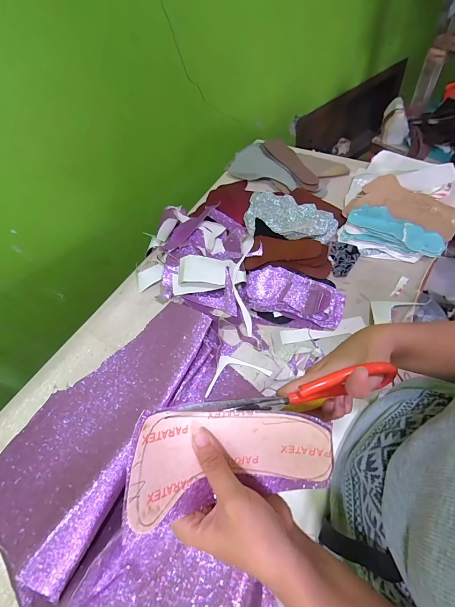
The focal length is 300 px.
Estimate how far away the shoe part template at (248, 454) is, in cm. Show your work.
Endpoints: (127, 487), (329, 428)
Actual size ≈ 16.1 cm
Size in the image = √((329 − 127)² + (487 − 428)²) = 210 px
Distance = focal length × actual size / size in the image = 300 × 16.1 / 210 = 23.0 cm
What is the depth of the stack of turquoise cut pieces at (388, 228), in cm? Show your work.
Endpoints: (346, 219), (445, 243)
Actual size ≈ 22.8 cm
Size in the image = √((445 − 346)² + (243 − 219)²) = 102 px
Distance = focal length × actual size / size in the image = 300 × 22.8 / 102 = 67.1 cm
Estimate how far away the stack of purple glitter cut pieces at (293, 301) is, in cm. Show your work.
Endpoints: (245, 284), (343, 310)
Actual size ≈ 20.9 cm
Size in the image = √((343 − 245)² + (310 − 284)²) = 101 px
Distance = focal length × actual size / size in the image = 300 × 20.9 / 101 = 62.1 cm
